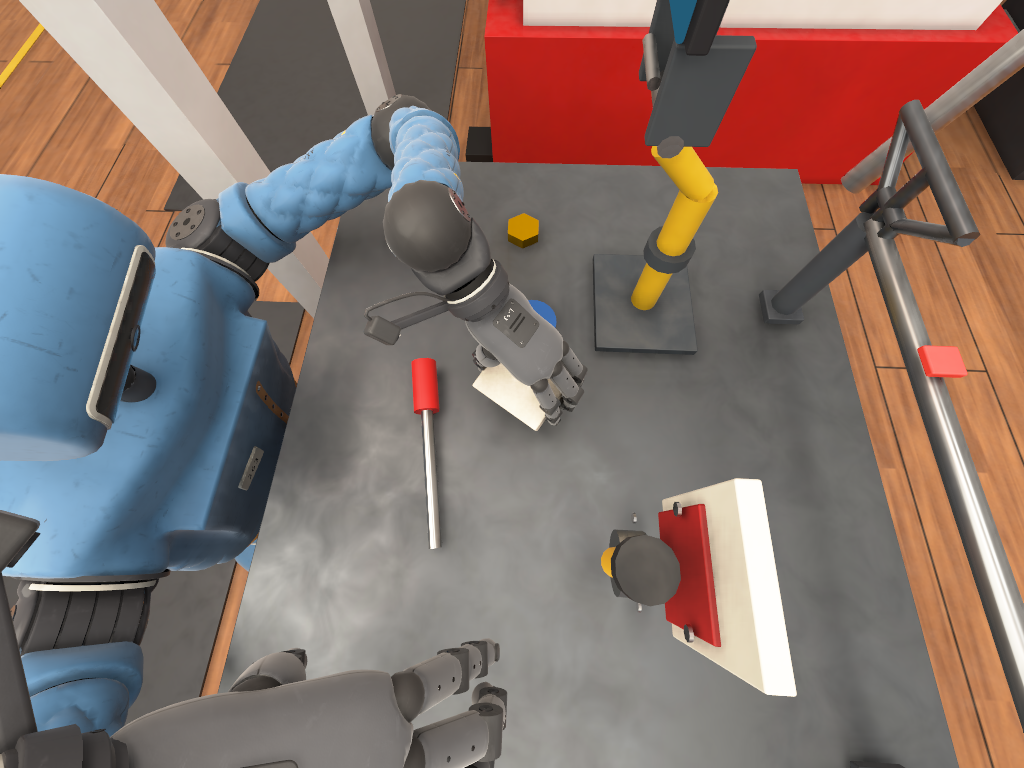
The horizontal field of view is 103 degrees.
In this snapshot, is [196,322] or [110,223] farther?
[196,322]

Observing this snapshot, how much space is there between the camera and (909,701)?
0.43 meters

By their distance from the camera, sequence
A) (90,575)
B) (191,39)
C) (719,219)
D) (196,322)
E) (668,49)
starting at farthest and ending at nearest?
(191,39) > (719,219) > (196,322) > (90,575) > (668,49)

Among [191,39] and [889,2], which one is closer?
[889,2]

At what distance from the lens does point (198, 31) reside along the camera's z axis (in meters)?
2.28

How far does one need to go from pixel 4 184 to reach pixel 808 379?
2.763 ft

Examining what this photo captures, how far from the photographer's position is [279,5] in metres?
2.33

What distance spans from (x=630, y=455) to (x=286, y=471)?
0.45 metres

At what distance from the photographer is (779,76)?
55.14 inches

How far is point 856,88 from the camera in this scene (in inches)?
56.05

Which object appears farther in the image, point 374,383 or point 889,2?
point 889,2

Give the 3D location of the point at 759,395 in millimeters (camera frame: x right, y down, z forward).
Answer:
(339, 16, 558)

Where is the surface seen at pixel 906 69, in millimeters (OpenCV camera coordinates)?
(1320, -1052, 1361)

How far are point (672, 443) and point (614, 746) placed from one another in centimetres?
33.6

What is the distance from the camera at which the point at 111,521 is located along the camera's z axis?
0.41 meters

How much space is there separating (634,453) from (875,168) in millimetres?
539

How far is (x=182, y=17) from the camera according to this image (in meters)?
2.33

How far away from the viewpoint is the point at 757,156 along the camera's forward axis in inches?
66.40

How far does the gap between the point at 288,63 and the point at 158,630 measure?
2599 millimetres

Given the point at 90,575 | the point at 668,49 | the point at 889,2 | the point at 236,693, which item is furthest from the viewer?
the point at 889,2

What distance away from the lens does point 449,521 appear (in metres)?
0.51

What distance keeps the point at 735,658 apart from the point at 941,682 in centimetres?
152.3

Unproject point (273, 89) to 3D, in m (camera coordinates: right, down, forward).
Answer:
(-1.215, -1.500, 2.072)
